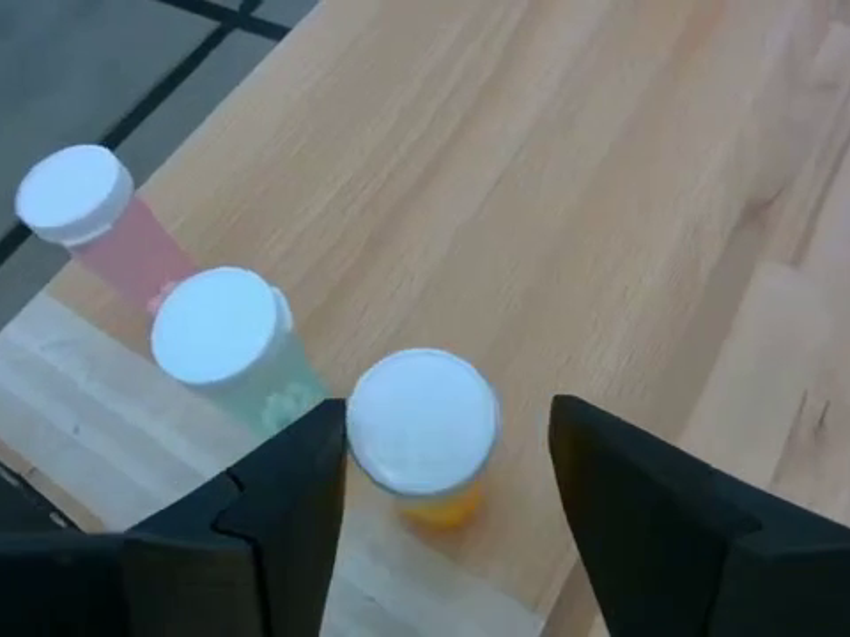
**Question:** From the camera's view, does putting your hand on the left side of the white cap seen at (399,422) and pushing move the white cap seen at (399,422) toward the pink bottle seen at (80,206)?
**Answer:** No

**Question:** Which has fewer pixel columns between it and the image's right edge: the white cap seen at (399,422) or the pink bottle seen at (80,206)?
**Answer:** The white cap

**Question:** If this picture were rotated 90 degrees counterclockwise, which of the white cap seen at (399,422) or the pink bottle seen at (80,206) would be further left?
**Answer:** The pink bottle

